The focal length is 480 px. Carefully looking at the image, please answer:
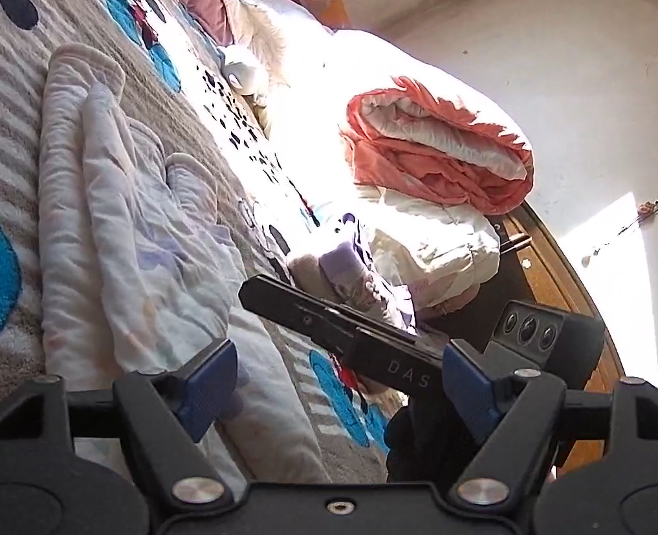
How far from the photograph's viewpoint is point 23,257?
0.642 ft

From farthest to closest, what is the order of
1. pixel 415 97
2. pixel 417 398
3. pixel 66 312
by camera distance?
1. pixel 415 97
2. pixel 417 398
3. pixel 66 312

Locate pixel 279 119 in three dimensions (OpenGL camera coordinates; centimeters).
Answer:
(-12.5, 37.2, -117.6)

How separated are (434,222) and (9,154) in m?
0.97

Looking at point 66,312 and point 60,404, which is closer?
point 60,404

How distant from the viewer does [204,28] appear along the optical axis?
1130 millimetres

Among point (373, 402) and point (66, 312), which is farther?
point (373, 402)

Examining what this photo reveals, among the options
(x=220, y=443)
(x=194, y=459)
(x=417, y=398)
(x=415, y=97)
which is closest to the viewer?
(x=194, y=459)

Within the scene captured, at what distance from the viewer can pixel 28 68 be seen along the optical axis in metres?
0.27

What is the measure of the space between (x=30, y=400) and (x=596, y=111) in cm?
187.7

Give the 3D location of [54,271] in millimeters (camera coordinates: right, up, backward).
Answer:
(-126, -3, -197)

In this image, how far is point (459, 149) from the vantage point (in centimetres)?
113.1

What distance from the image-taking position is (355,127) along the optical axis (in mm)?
1079

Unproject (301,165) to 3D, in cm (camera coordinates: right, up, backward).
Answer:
(-6.5, 24.0, -113.1)

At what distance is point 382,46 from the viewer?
1236 millimetres

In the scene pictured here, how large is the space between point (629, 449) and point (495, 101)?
1.86 metres

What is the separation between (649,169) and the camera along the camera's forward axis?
1.37 m

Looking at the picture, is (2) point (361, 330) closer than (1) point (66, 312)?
No

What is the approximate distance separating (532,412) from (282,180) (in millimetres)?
966

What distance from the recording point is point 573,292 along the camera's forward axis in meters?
1.32

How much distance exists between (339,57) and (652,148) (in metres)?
1.13

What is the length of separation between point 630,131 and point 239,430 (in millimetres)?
1738

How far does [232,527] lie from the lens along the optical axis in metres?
0.06
